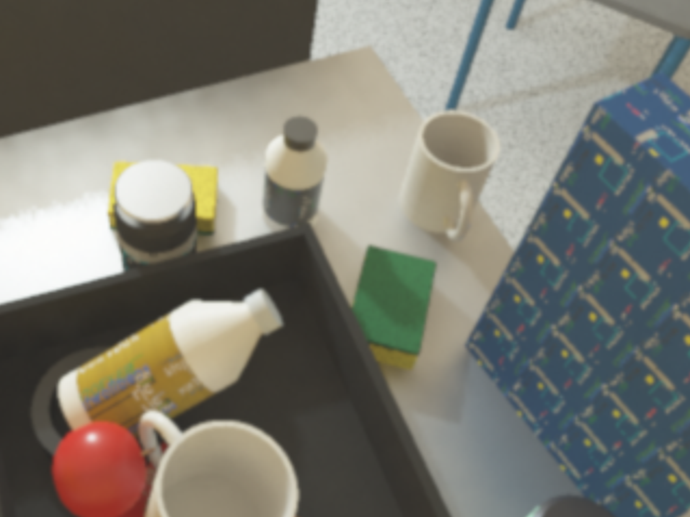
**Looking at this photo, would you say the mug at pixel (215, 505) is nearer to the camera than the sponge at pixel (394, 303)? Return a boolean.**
true

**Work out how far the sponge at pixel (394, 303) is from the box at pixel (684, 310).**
26.5 cm

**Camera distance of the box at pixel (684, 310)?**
52.0 cm

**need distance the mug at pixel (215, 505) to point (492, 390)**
26.2 cm

